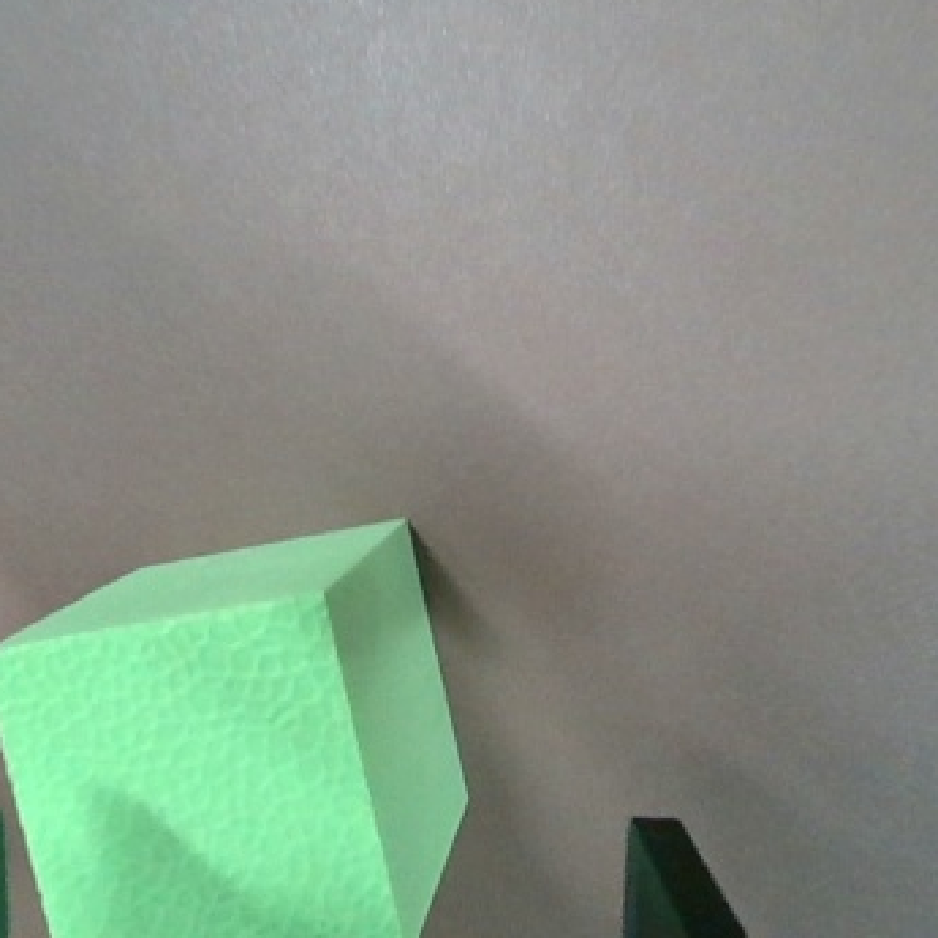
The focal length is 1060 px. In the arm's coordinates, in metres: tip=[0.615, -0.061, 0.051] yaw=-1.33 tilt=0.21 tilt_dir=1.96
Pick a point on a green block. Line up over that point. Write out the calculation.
Green block: pixel (227, 759)
Spot straight below the gripper: (317, 869)
Gap right in the image: about -0.012 m
Gap up in the image: about 0.018 m
Image right, in the arm's axes = (cos(yaw), sin(yaw)) = (cos(-1.33), sin(-1.33)) = (0.238, -0.971)
Image up, in the arm's axes = (-sin(yaw), cos(yaw)) = (0.971, 0.238)
Move = gap right * image right + gap up * image up = -0.012 * (0.238, -0.971) + 0.018 * (0.971, 0.238) = (0.015, 0.016) m
New position = tip + move = (0.615, -0.061) + (0.015, 0.016) = (0.630, -0.045) m
Distance to move = sqrt(0.015^2 + 0.016^2) = 0.022 m
Lined up before moving (within 0.02 m)? 0.022 >= 0.02, so no
